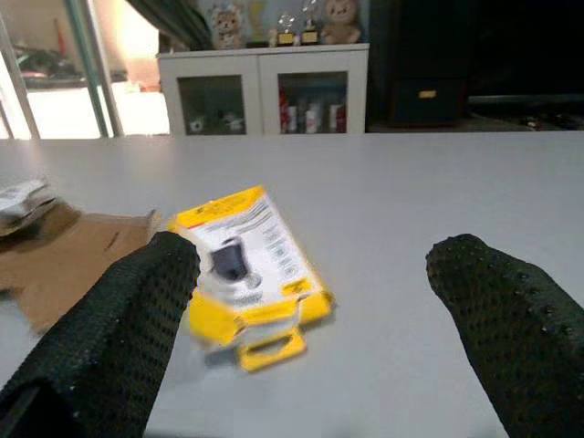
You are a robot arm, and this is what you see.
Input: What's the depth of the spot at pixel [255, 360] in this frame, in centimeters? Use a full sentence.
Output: Along the camera's viewing axis, the spot at pixel [255, 360] is 23.6 cm out.
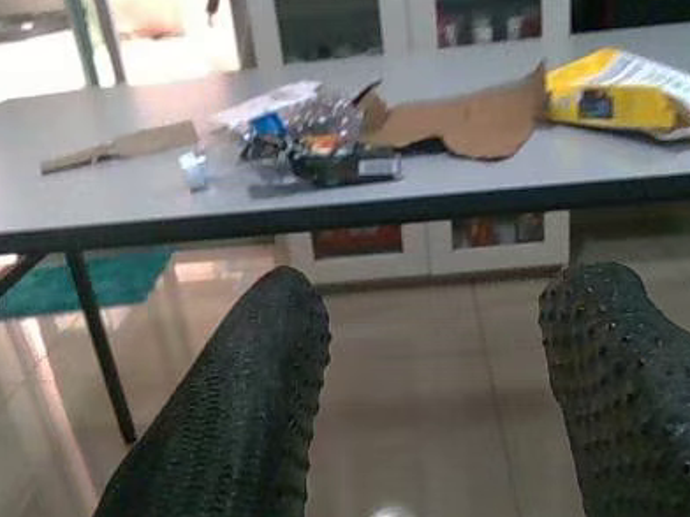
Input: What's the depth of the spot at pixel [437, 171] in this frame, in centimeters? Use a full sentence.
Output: Along the camera's viewing axis, the spot at pixel [437, 171] is 56.2 cm out.
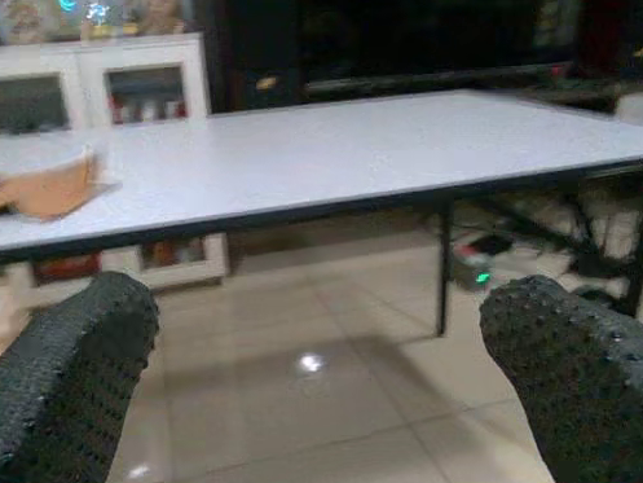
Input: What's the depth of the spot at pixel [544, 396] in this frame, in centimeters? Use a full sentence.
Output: Along the camera's viewing axis, the spot at pixel [544, 396] is 8.9 cm out.
